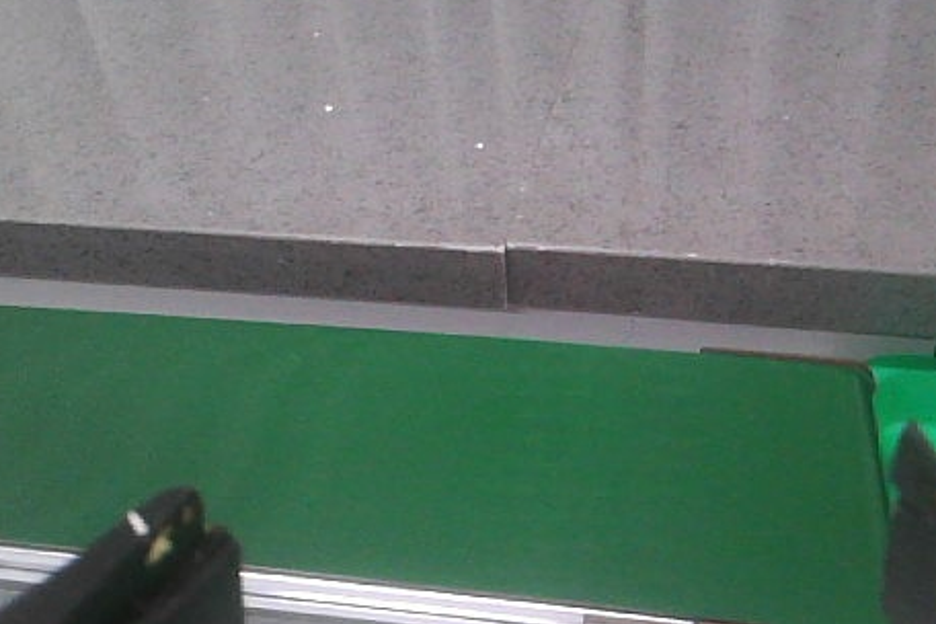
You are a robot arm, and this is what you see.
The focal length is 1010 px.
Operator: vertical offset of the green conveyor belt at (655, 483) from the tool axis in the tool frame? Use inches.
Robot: 6.2 inches down
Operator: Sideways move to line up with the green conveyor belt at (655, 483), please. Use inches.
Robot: 1.8 inches right
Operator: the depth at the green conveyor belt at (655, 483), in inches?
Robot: 16.5 inches
